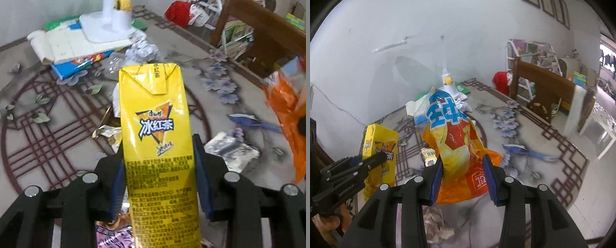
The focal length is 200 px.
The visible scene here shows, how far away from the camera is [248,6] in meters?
0.507

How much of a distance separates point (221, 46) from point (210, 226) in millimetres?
980

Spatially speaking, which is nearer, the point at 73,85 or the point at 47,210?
the point at 47,210

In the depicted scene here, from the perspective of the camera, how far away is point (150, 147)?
0.332 feet

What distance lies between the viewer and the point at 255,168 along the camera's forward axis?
14.06 inches

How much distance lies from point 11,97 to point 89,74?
0.657 ft

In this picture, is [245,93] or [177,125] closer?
[177,125]

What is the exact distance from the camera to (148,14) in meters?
0.709

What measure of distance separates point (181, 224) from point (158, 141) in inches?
1.95

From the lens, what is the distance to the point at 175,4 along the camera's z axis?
908mm

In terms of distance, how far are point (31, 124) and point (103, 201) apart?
0.349 metres

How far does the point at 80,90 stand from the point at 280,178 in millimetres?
467

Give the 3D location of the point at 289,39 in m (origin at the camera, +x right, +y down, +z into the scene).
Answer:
(0.416, -0.238, 0.463)

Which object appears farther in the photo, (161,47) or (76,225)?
(161,47)

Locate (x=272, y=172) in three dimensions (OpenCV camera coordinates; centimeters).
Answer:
(24.1, 11.1, 35.3)

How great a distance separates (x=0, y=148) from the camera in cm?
29.8

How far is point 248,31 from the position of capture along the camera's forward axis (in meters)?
1.251

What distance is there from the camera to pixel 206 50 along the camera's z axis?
1.956 ft

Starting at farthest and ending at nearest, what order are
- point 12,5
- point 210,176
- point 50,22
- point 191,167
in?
1. point 50,22
2. point 12,5
3. point 191,167
4. point 210,176

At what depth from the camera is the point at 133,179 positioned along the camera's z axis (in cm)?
10.2

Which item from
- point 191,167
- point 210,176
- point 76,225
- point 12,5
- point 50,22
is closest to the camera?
point 76,225

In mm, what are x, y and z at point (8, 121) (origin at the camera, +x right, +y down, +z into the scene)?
(-297, 9, 336)

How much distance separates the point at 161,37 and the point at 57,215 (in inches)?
24.84
